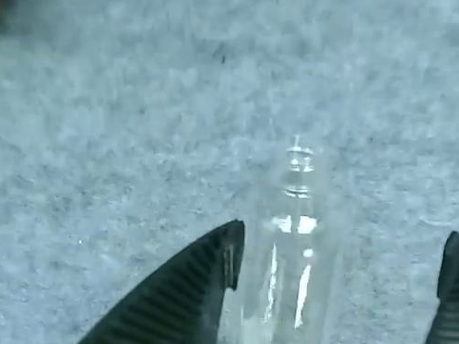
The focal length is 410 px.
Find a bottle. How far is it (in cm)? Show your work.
Position in the image: (293, 243)
Edges: (249, 253), (335, 268)
Size in the image = √((335 - 249)² + (268 - 253)²) = 87 px
Physical size ≈ 3.9 cm
Distance from the camera = focal length × physical size / size in the image = 410 × 3.9 / 87 = 18.4 cm
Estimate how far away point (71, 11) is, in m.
0.144
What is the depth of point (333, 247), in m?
0.181
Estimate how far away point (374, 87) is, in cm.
14.7
